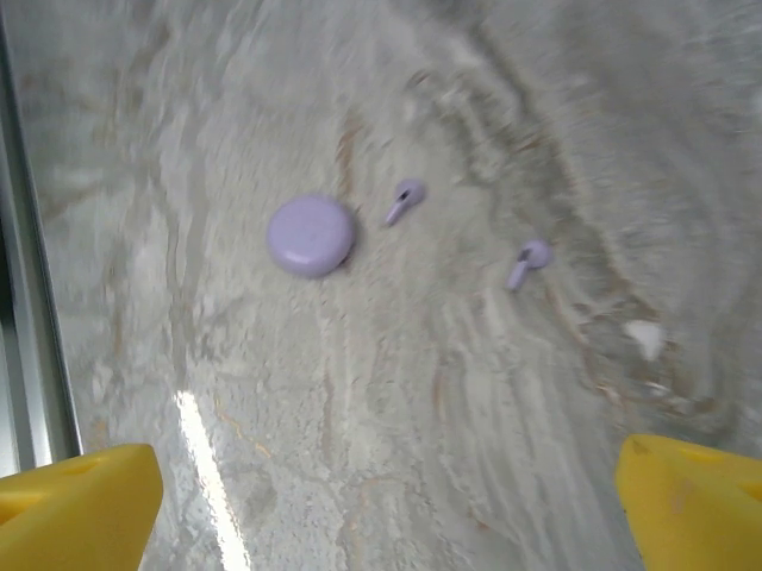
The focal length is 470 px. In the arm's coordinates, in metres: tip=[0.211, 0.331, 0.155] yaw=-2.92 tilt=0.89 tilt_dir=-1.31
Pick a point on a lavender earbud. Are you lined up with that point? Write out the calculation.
Lavender earbud: at (536, 255)
Where the gripper would land if it went straight down: (404, 487)
Offset right in the image ≈ 0.077 m
Offset up in the image ≈ 0.116 m
Image right, in the arm's axes = (cos(yaw), sin(yaw)) = (cos(-2.92), sin(-2.92)) = (-0.976, -0.220)
Image up, in the arm's axes = (-sin(yaw), cos(yaw)) = (0.220, -0.976)
Move = offset right × image right + offset up × image up = 0.077 × (-0.976, -0.220) + 0.116 × (0.220, -0.976) = (-0.050, -0.130) m
Goal = tip + move = (0.211, 0.331) + (-0.050, -0.130) = (0.161, 0.201) m
Distance to move = √((-0.050)² + (-0.130)²) = 0.139 m
Lined up (within 0.02 m)? 0.139 ≥ 0.02, so no
